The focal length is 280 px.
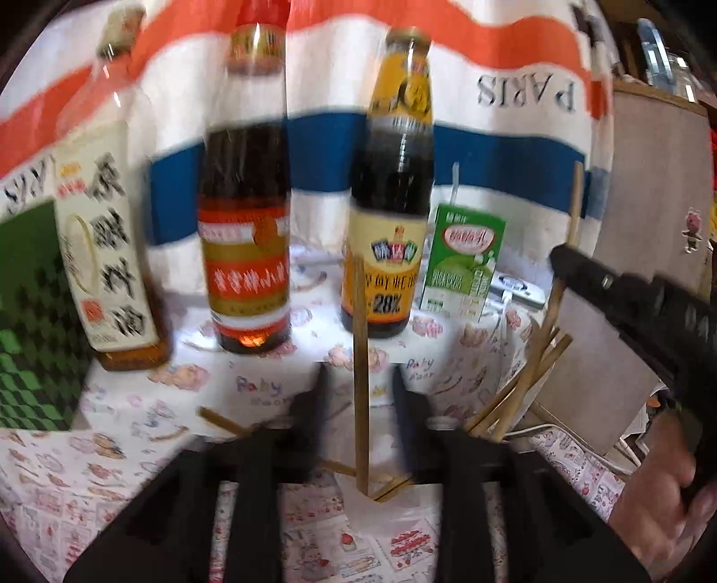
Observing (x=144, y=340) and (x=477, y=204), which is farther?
(x=477, y=204)

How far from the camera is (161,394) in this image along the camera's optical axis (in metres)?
0.136

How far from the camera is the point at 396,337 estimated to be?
0.224 metres

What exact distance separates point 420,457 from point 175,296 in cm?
20.3

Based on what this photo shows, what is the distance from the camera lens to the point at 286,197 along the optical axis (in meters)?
0.159

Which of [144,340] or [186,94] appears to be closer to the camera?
[186,94]

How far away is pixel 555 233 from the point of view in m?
0.192

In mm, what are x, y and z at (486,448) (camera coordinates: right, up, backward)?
(38, -44, -66)

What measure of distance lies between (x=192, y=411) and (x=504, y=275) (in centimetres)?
38.5

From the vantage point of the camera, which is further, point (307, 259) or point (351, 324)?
point (307, 259)

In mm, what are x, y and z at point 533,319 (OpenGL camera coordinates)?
(220, -25, -293)

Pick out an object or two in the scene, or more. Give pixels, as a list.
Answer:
- cup (442, 422)
- bench (135, 431)

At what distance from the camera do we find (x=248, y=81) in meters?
0.116

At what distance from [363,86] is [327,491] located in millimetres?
345

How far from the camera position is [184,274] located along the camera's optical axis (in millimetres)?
173

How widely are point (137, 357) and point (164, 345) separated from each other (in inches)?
0.91

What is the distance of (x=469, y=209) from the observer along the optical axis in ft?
0.723

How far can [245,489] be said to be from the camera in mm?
51
